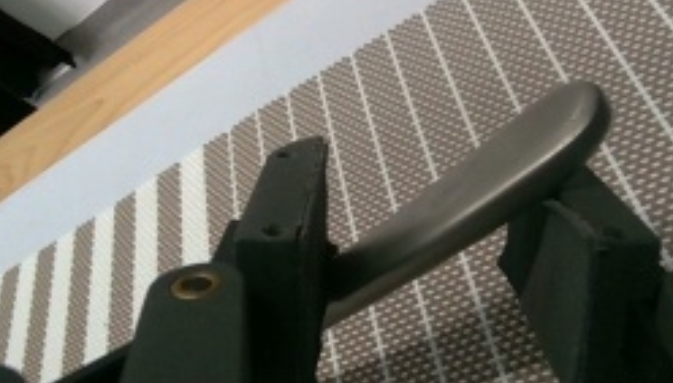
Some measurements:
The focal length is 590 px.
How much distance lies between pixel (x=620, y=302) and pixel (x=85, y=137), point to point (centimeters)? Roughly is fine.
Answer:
about 29 cm
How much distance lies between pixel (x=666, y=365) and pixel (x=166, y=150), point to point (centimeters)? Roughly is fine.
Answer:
about 19 cm
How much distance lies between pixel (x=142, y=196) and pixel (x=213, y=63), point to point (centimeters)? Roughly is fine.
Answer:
about 6 cm
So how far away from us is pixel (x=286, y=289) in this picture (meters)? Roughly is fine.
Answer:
about 0.08 m
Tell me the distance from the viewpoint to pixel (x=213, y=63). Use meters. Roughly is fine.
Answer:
about 0.23 m
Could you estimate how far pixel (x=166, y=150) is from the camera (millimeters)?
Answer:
about 224 mm
